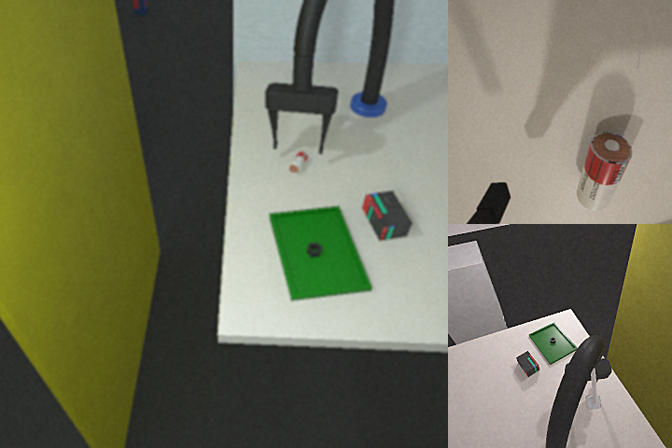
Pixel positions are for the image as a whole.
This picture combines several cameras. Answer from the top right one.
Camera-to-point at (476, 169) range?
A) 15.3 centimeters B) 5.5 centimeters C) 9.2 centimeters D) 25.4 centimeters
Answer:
A
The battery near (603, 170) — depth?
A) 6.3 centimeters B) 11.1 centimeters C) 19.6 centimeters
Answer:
B
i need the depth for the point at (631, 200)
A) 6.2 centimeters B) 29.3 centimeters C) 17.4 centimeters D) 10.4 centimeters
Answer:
C
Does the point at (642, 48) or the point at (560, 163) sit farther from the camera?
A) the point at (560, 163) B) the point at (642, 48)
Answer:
A
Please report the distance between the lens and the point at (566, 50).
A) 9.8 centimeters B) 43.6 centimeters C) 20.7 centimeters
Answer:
A
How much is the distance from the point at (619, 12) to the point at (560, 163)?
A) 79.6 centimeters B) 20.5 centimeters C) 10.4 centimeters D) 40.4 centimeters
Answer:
C
